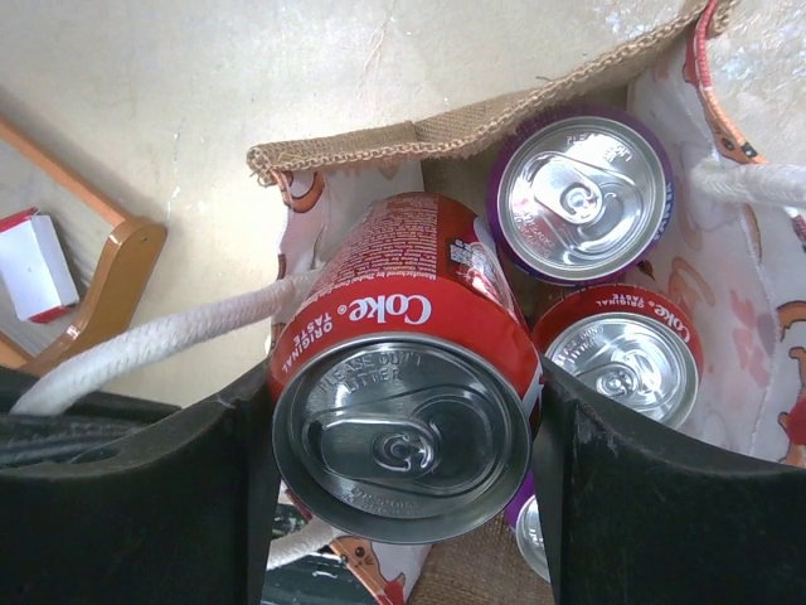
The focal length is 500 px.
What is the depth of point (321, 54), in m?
0.29
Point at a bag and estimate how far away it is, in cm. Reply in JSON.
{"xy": [723, 252], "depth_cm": 16.3}
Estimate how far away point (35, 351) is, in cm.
39.5
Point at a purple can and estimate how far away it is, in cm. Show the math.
Pixel: (581, 192)
Endpoints: (488, 195), (673, 195)
Span in pixels = 673 − 488 = 185 px
Physical span ≈ 6.0 cm
Depth = focal length × physical span ÷ span in pixels = 500 × 6.0 ÷ 185 = 16.2 cm
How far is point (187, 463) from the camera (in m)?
0.08
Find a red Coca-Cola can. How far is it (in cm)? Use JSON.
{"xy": [404, 368], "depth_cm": 9.6}
